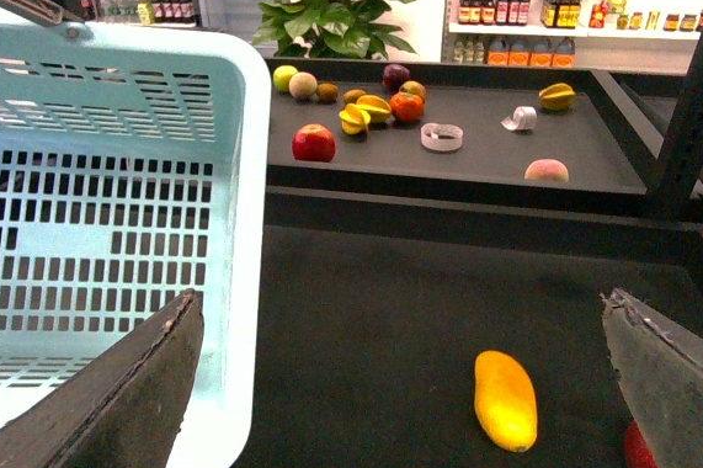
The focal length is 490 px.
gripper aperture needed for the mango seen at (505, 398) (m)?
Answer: 0.065 m
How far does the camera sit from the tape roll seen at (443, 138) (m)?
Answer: 1.149 m
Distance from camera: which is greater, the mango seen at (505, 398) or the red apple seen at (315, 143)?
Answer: the red apple
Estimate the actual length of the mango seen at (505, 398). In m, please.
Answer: 0.106 m
